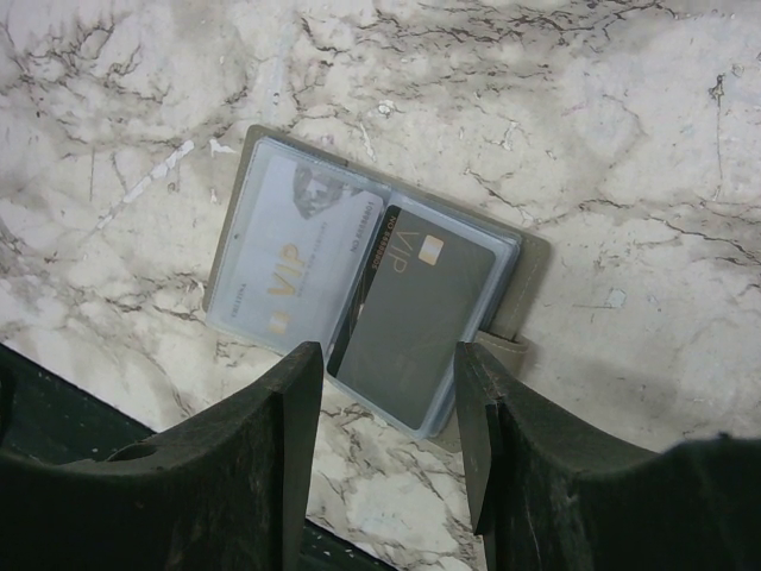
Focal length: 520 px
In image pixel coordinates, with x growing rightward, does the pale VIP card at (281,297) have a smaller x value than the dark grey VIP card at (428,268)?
yes
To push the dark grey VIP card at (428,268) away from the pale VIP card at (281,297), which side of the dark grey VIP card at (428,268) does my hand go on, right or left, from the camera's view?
left
